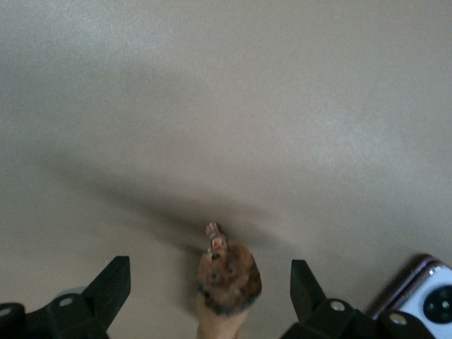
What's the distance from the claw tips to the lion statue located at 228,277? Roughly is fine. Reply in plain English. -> It's 4 cm.
